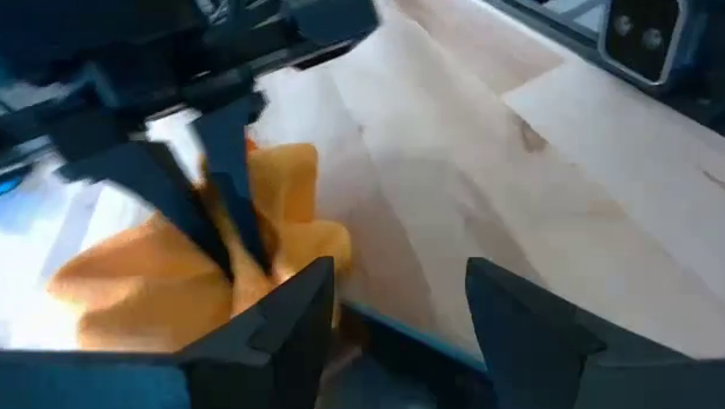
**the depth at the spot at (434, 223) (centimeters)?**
Measured from the camera, the spot at (434, 223) is 21.0 centimeters away.

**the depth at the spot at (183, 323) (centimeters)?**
The depth of the spot at (183, 323) is 15.5 centimeters.

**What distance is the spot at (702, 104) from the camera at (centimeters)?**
The camera sees the spot at (702, 104) at a depth of 19.2 centimeters.

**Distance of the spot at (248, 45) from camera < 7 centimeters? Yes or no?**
No

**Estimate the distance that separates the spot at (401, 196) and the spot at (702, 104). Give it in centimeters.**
Going straight from the spot at (401, 196) to the spot at (702, 104) covers 16.1 centimeters.

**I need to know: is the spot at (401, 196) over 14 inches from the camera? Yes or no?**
No

